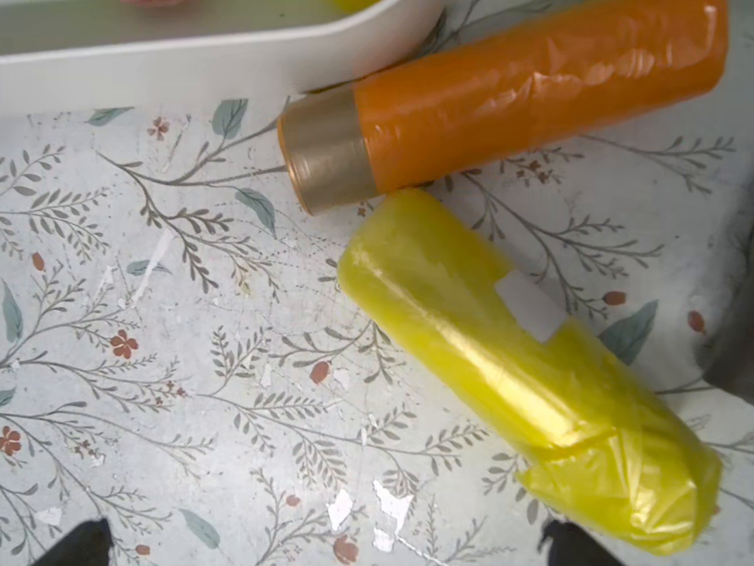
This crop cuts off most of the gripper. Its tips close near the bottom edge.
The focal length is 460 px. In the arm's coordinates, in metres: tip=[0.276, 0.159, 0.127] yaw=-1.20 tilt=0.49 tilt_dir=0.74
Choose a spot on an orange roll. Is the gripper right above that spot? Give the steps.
Orange roll: at (587, 67)
Spot straight below the gripper: (384, 403)
Gap right in the image ≈ 0.070 m
Gap up in the image ≈ 0.117 m
Image right, in the arm's axes = (cos(yaw), sin(yaw)) = (cos(-1.20), sin(-1.20)) = (0.362, -0.932)
Image up, in the arm's axes = (-sin(yaw), cos(yaw)) = (0.932, 0.362)
Move = gap right * image right + gap up * image up = 0.070 * (0.362, -0.932) + 0.117 * (0.932, 0.362) = (0.134, -0.023) m
Goal = tip + move = (0.276, 0.159) + (0.134, -0.023) = (0.410, 0.136) m
Length of the move = sqrt(0.134^2 + (-0.023)^2) = 0.136 m
Lined up (within 0.02 m)? 0.136 >= 0.02, so no
